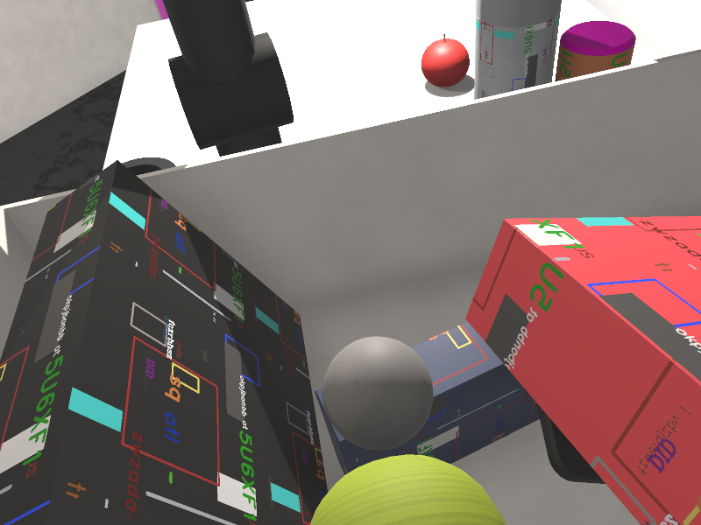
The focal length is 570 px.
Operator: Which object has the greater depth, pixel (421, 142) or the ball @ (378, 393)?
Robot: pixel (421, 142)
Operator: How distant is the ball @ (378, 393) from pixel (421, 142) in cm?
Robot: 20.3
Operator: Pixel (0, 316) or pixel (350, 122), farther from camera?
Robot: pixel (350, 122)
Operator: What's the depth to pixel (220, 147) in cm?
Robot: 48.8
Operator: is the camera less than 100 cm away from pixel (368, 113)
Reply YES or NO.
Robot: YES
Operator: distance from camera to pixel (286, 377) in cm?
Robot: 38.9
